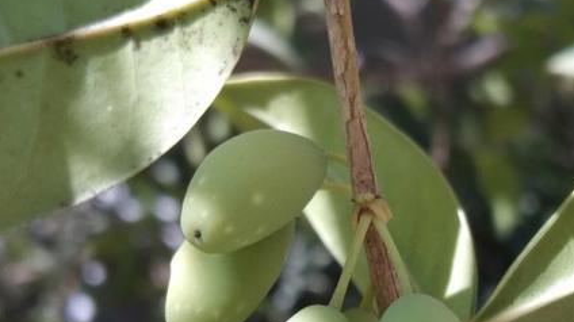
the green leaf @ <398, 180> observed depth = 205 millimeters
